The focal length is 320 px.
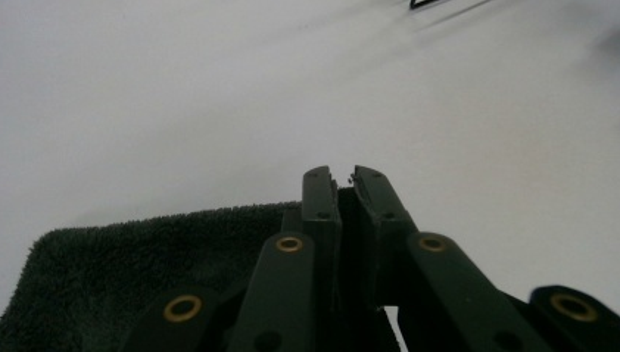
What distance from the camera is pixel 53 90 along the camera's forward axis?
217 millimetres

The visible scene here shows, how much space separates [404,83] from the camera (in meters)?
0.260

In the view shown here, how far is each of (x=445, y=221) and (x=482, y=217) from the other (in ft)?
0.085

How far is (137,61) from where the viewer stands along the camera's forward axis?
239 millimetres

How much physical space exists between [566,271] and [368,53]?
0.209 meters

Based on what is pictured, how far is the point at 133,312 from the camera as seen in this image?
0.382 ft

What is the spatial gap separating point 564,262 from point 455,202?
0.234 ft

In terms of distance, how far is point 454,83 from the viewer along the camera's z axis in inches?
10.50

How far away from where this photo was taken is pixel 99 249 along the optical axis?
0.116 metres

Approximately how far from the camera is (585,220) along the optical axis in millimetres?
210

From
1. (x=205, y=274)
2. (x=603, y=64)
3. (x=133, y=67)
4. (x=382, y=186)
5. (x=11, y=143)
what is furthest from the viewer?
(x=603, y=64)

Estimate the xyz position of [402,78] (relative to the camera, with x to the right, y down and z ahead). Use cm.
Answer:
(7.6, -8.0, 26.2)

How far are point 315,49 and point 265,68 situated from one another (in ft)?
0.162

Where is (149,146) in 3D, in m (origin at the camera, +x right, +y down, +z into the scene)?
(-0.102, -0.019, 0.202)

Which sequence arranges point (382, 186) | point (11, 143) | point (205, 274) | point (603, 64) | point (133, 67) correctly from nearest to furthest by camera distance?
point (382, 186) → point (205, 274) → point (11, 143) → point (133, 67) → point (603, 64)

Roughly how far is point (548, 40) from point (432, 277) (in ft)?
1.215

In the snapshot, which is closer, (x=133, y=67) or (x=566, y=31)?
(x=133, y=67)

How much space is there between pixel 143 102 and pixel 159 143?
3.9 centimetres

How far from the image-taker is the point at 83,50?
0.239m

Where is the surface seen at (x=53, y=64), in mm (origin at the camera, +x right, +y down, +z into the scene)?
(-185, -81, 229)

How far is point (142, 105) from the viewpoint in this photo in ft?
0.717

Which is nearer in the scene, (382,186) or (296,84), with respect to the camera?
(382,186)

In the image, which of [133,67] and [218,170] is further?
[133,67]
